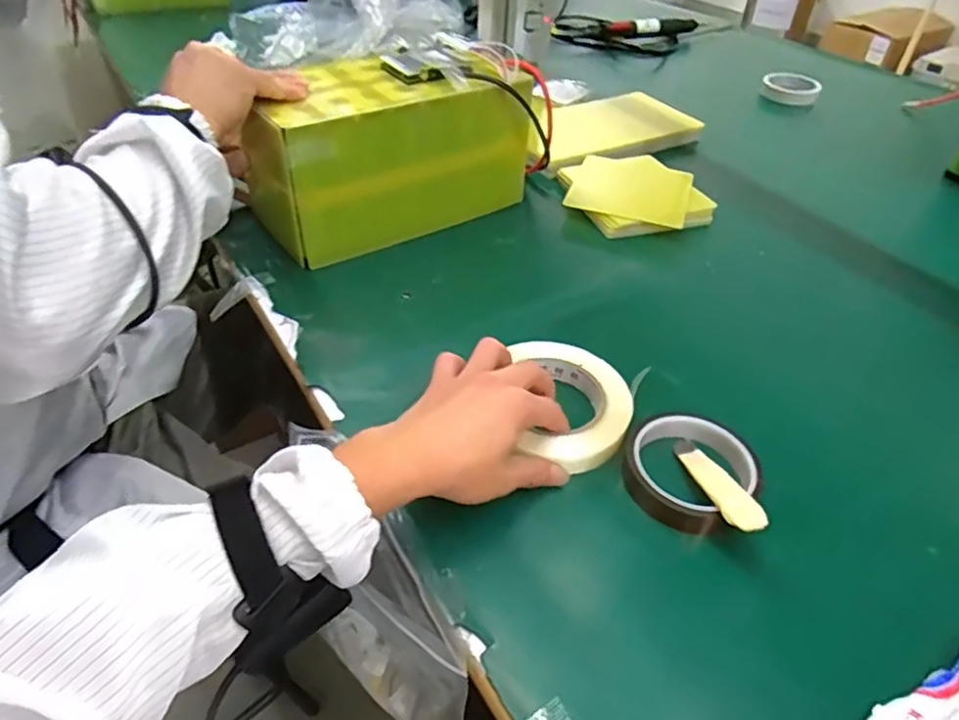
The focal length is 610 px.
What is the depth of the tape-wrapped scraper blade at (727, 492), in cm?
42.5
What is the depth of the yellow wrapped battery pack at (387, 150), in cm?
68.1
